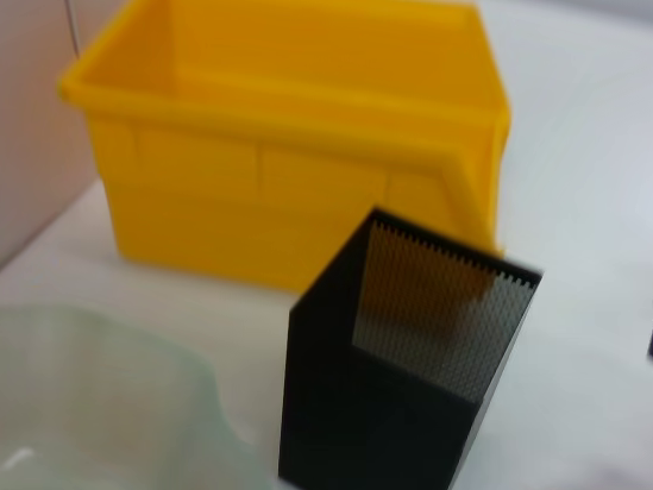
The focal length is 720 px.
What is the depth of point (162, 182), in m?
0.376
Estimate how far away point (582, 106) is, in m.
0.575
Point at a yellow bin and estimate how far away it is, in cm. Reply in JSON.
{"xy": [259, 113], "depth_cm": 33.4}
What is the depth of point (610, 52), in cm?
63.6
